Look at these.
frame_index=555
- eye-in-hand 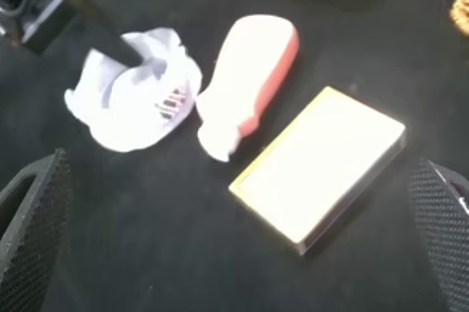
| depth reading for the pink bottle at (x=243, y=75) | 33 cm |
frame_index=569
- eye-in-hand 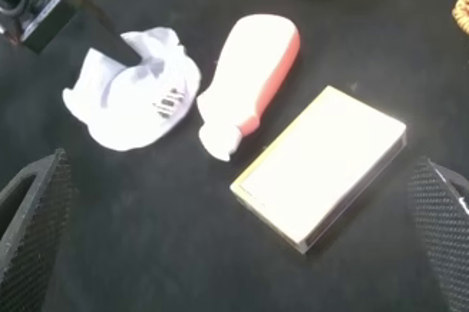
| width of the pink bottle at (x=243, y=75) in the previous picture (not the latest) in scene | 5 cm |
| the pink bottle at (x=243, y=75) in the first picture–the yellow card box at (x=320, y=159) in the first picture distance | 9 cm |
